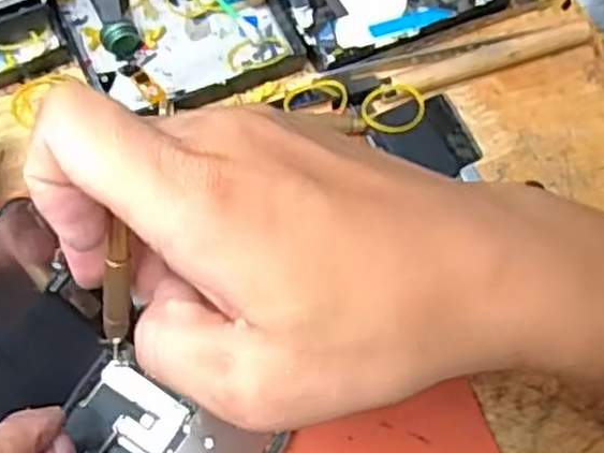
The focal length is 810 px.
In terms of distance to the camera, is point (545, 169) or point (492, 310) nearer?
point (492, 310)

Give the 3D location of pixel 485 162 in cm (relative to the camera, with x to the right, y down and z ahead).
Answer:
(8.2, -2.9, 37.1)

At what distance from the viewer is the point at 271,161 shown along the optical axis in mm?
212

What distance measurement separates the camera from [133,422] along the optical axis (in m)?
0.298

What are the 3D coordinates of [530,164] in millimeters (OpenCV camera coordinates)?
(101, -28, 372)

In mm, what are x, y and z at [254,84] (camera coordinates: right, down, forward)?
(-22, -66, 375)

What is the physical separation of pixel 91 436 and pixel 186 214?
13.6 cm

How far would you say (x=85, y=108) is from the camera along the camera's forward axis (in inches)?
8.12

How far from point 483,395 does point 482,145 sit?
0.114m

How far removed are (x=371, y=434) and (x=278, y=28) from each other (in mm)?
192

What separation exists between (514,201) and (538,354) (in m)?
0.044

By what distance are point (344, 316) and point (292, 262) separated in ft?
0.064

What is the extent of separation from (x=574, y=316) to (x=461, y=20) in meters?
0.214

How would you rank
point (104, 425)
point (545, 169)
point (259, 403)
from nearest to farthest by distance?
point (259, 403) → point (104, 425) → point (545, 169)

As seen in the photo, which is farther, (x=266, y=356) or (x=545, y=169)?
(x=545, y=169)

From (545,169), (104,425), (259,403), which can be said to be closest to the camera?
(259,403)

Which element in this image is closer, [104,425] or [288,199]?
[288,199]

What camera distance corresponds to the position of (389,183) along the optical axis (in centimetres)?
22.2

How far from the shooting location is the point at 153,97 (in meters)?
0.367

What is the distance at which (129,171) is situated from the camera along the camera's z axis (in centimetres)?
20.1

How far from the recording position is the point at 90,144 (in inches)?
7.99

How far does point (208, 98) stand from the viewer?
0.366m

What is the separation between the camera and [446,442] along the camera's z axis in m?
0.313
